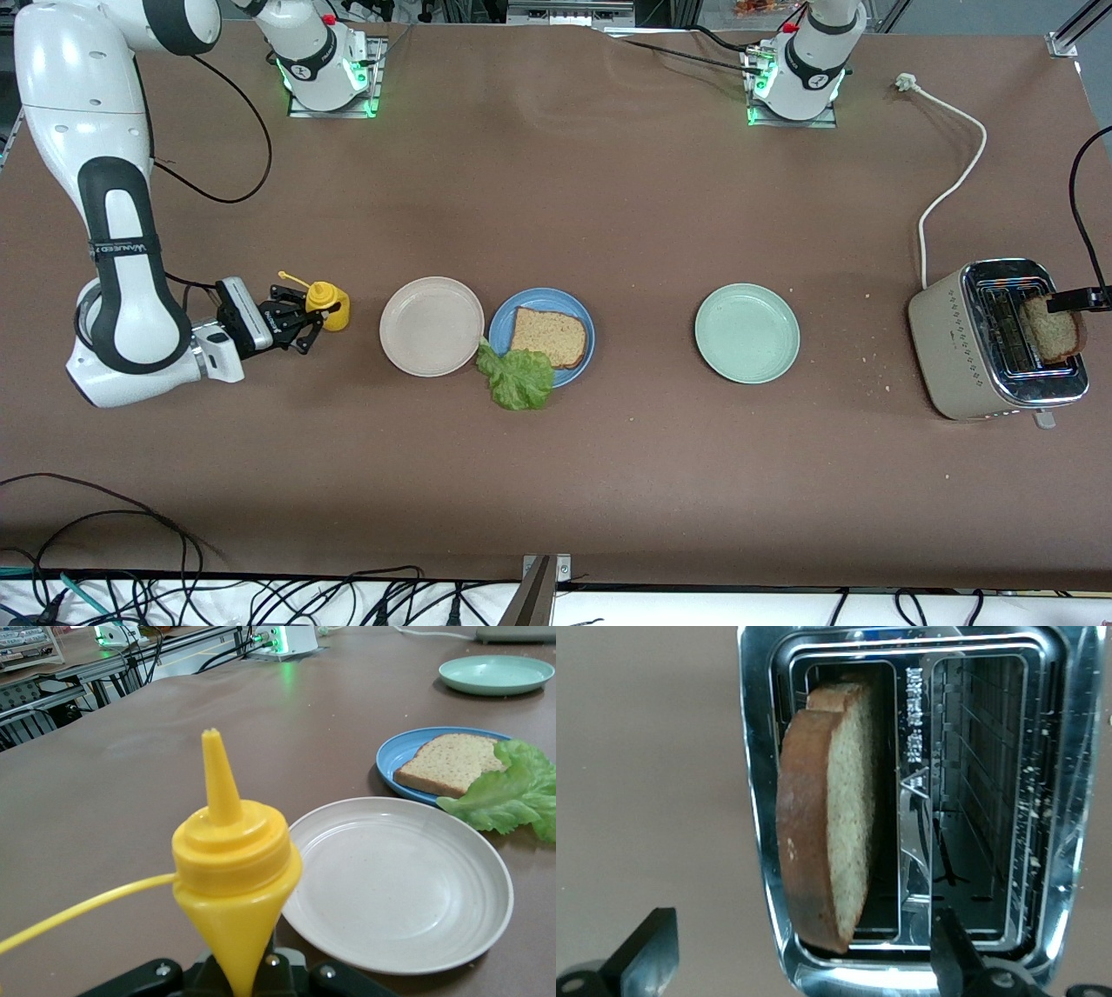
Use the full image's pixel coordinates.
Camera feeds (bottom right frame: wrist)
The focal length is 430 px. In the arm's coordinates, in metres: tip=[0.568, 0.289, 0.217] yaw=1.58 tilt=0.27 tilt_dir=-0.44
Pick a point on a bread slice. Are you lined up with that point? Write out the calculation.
Bread slice: pixel (829, 816)
Spot straight below the gripper: (805, 917)
Gap right in the image: about 0.010 m
Gap up in the image: about 0.044 m
Image right, in the arm's axes = (cos(yaw), sin(yaw)) = (cos(1.58), sin(1.58)) = (-0.009, 1.000)
Image up, in the arm's axes = (-sin(yaw), cos(yaw)) = (-1.000, -0.009)
Move = gap right * image right + gap up * image up = 0.010 * (-0.009, 1.000) + 0.044 * (-1.000, -0.009) = (-0.044, 0.010) m
Target = tip + move = (0.568, 0.289) + (-0.044, 0.010) = (0.524, 0.299) m
Distance to move = sqrt((-0.044)^2 + 0.010^2) = 0.045 m
Lined up (within 0.02 m)? 0.045 >= 0.02, so no
